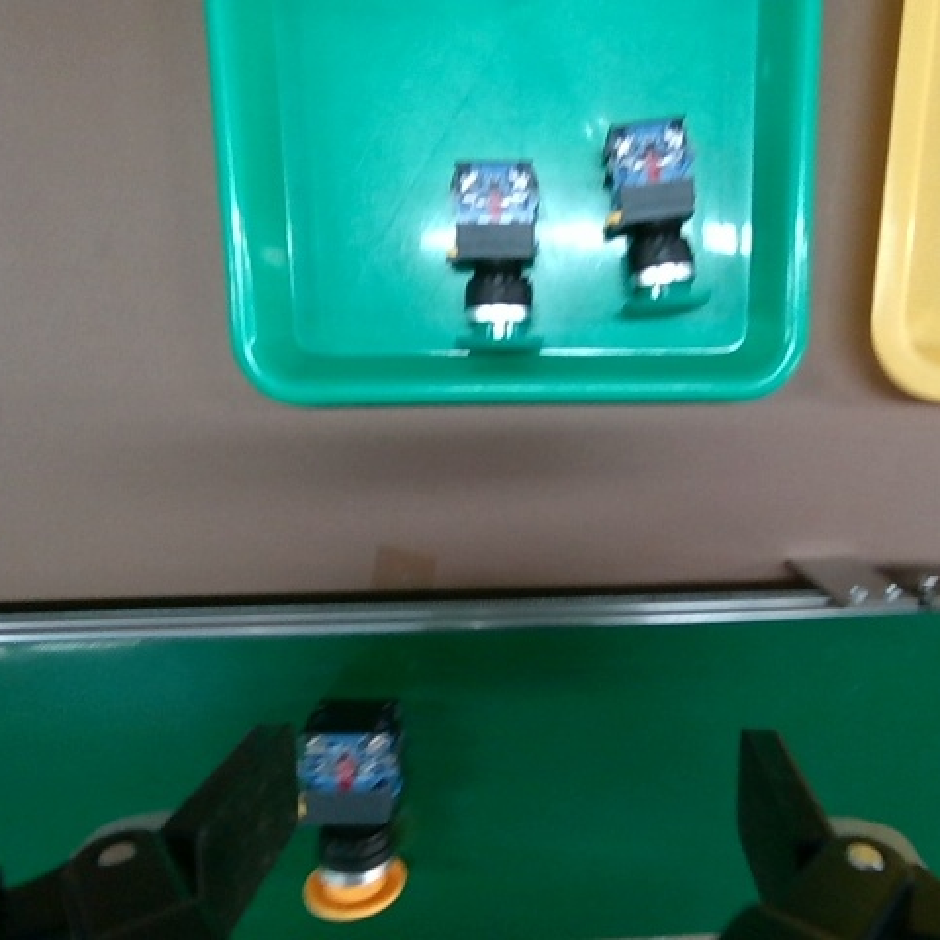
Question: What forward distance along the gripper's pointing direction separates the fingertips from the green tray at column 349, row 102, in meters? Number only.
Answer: 0.194

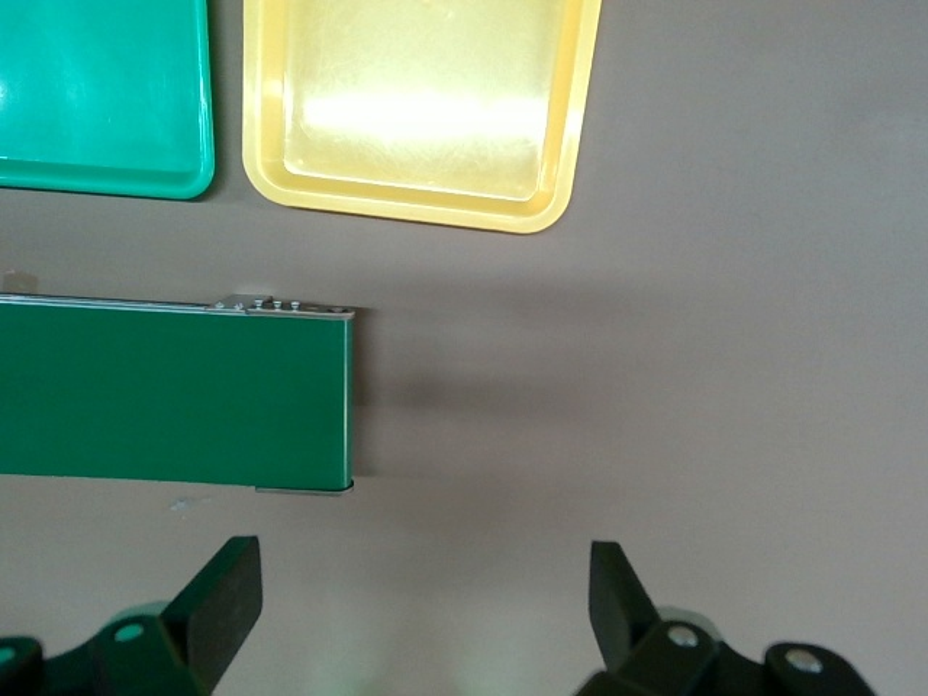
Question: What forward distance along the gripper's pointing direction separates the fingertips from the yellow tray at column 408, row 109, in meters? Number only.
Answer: 0.326

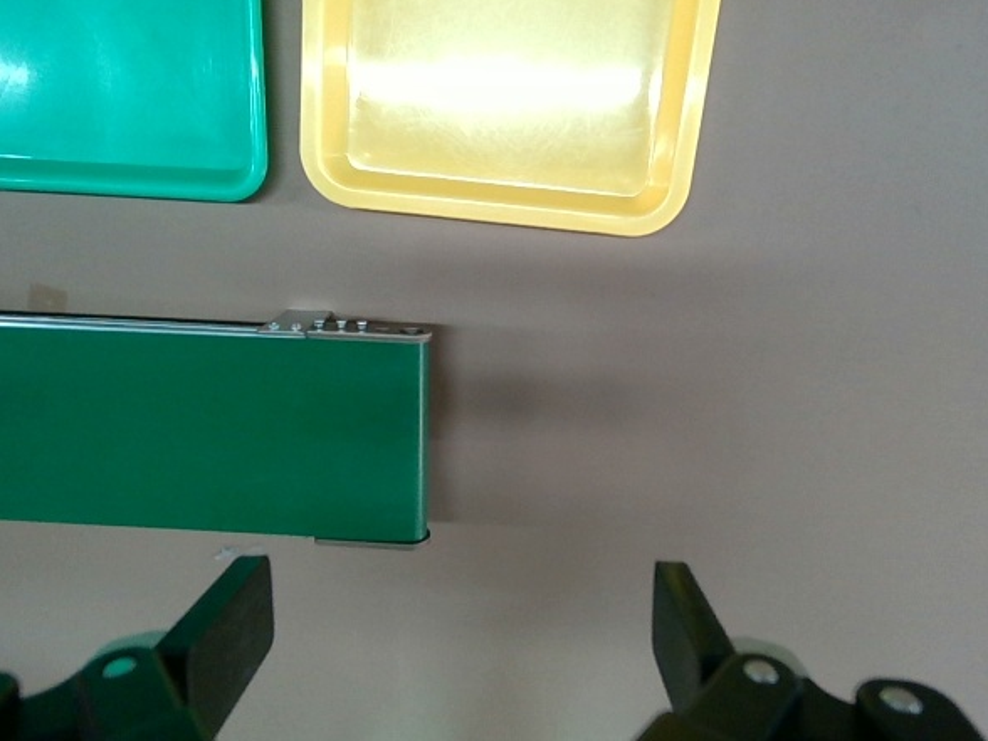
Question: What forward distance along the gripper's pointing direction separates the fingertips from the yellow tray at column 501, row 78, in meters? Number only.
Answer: 0.311

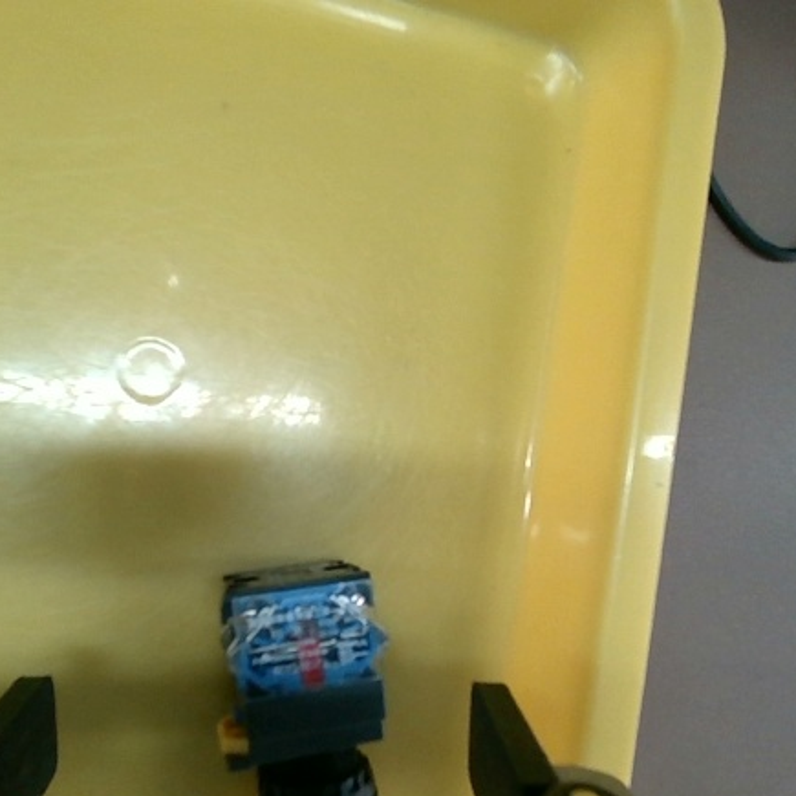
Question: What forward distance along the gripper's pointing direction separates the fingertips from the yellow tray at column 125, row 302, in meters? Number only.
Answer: 0.027

